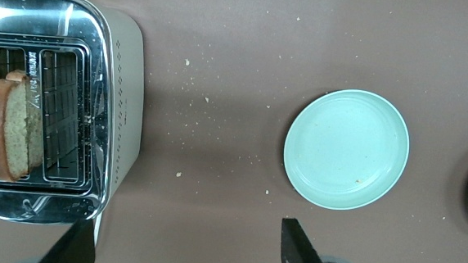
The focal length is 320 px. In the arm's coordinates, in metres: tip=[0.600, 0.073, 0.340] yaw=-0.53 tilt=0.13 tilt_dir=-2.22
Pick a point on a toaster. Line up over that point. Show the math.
Toaster: pixel (120, 110)
Spot straight below the gripper: (205, 98)
Error right in the picture ≈ -0.092 m
Error up in the picture ≈ 0.015 m, ignoring height (the point only appears below the landing spot because of the viewpoint)
Picture right, in the arm's axes = (cos(yaw), sin(yaw)) = (cos(-0.53), sin(-0.53)) = (0.863, -0.506)
Picture up, in the arm's axes = (-sin(yaw), cos(yaw)) = (0.506, 0.863)
Move = error right × picture right + error up × picture up = -0.092 × (0.863, -0.506) + 0.015 × (0.506, 0.863) = (-0.072, 0.059) m
New position = tip + move = (0.600, 0.073) + (-0.072, 0.059) = (0.528, 0.132) m
Distance to move = √((-0.072)² + 0.059²) = 0.093 m
Already lined up (within 0.02 m)? 0.093 ≥ 0.02, so no
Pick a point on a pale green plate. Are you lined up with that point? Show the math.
Pale green plate: pixel (347, 149)
Spot straight below the gripper: (205, 98)
Error right in the picture ≈ 0.230 m
Error up in the picture ≈ -0.089 m
Picture right, in the arm's axes = (cos(yaw), sin(yaw)) = (cos(-0.53), sin(-0.53)) = (0.863, -0.506)
Picture up, in the arm's axes = (-sin(yaw), cos(yaw)) = (0.506, 0.863)
Move = error right × picture right + error up × picture up = 0.230 × (0.863, -0.506) + (-0.089) × (0.506, 0.863) = (0.153, -0.193) m
New position = tip + move = (0.600, 0.073) + (0.153, -0.193) = (0.753, -0.120) m
Distance to move = √(0.153² + (-0.193)²) = 0.246 m
Lined up (within 0.02 m)? 0.246 ≥ 0.02, so no
